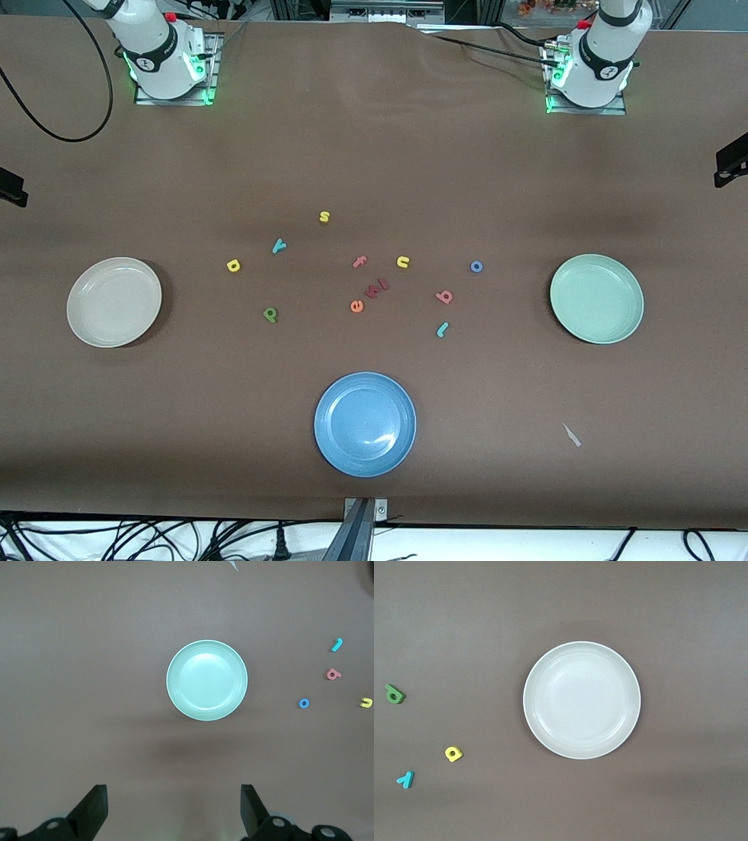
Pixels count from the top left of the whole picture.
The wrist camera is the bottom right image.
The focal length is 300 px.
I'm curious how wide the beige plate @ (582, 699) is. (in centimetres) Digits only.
20.0
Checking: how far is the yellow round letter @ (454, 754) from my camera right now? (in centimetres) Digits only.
55.2
